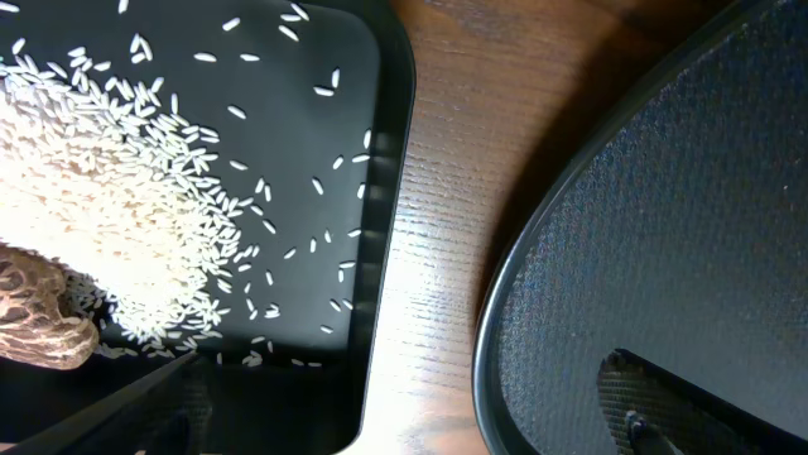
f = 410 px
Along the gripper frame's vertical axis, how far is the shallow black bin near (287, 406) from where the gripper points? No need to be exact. In the wrist view, the vertical jog that puts the tool tip in line with the shallow black bin near (287, 406) is 89 millimetres down.
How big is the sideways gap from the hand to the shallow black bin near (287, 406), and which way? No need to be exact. The side offset from the fingertips to the shallow black bin near (287, 406) works out to 56 millimetres to the left.
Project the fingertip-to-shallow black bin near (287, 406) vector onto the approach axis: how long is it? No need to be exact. Along the tool axis, the shallow black bin near (287, 406) sits beyond the tool tip by 65 millimetres.
